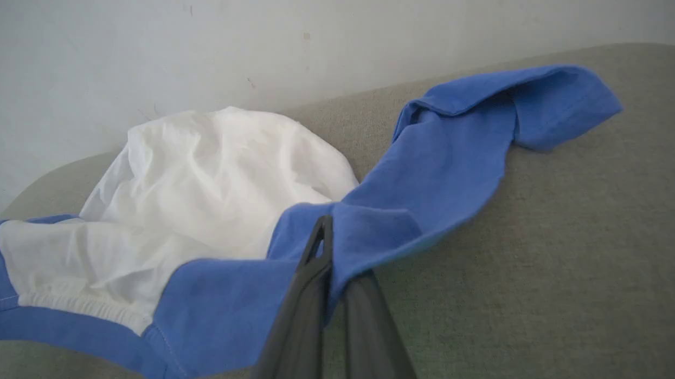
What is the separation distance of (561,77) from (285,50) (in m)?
0.36

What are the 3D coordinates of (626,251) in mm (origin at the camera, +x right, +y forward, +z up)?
(161, 144, -35)

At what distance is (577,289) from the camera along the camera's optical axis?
13.9 cm

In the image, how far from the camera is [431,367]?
0.14 m

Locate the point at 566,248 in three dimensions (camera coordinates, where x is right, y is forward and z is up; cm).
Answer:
(13.2, 15.3, -3.4)

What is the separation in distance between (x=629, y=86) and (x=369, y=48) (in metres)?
0.30

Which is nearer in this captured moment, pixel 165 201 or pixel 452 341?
pixel 452 341

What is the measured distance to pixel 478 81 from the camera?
0.21 metres

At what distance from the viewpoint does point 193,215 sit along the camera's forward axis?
0.24 meters

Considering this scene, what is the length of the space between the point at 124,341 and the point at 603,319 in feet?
0.88

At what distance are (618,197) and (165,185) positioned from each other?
0.38 meters

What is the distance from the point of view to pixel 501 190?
0.613 ft

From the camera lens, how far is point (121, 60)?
1.486ft

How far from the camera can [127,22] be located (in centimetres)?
39.9

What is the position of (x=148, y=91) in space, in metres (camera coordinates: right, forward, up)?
(-0.363, 0.500, 0.189)

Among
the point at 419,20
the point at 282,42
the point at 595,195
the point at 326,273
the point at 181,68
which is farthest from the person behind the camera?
the point at 181,68

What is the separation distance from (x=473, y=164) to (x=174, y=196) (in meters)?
0.27

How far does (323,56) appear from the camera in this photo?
41.9cm

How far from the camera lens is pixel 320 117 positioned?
315 mm

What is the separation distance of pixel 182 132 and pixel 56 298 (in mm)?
215

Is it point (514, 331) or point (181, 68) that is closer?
point (514, 331)

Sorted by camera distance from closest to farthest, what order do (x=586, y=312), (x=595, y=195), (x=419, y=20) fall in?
1. (x=586, y=312)
2. (x=595, y=195)
3. (x=419, y=20)

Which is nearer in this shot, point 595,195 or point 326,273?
point 326,273
